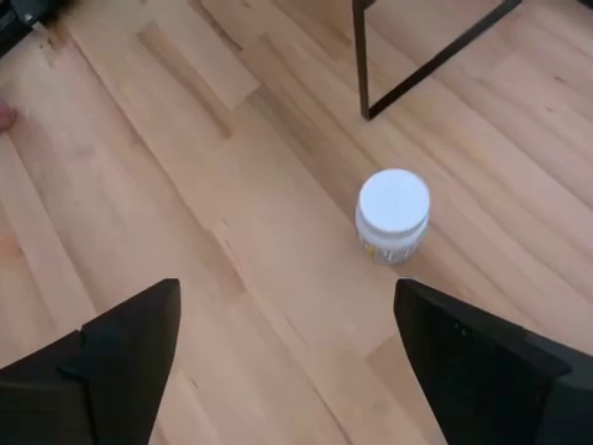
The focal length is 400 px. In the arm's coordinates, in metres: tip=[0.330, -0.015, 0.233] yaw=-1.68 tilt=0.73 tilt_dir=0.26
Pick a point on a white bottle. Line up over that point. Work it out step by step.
White bottle: pixel (393, 216)
Where the gripper would land: (357, 333)
Offset right in the image ≈ 0.034 m
Offset up in the image ≈ 0.067 m
Image right, in the arm's axes = (cos(yaw), sin(yaw)) = (cos(-1.68), sin(-1.68)) = (-0.109, -0.994)
Image up, in the arm's axes = (-sin(yaw), cos(yaw)) = (0.994, -0.109)
Move = offset right × image right + offset up × image up = 0.034 × (-0.109, -0.994) + 0.067 × (0.994, -0.109) = (0.063, -0.041) m
New position = tip + move = (0.330, -0.015) + (0.063, -0.041) = (0.393, -0.056) m
Distance to move = √(0.063² + (-0.041)²) = 0.075 m
Lined up already (within 0.02 m)? 0.075 ≥ 0.02, so no
